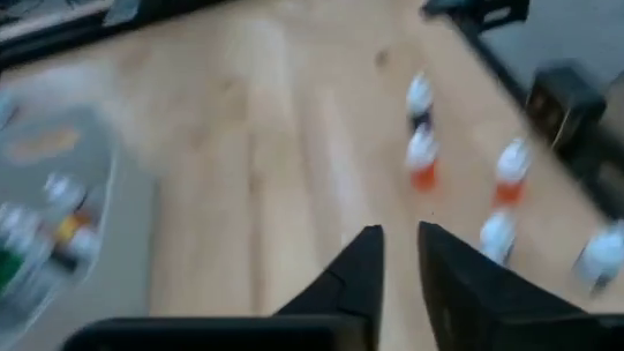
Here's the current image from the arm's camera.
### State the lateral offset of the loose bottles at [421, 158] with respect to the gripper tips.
Right: 2.9 centimetres

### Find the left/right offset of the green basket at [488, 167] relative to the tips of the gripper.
Not visible

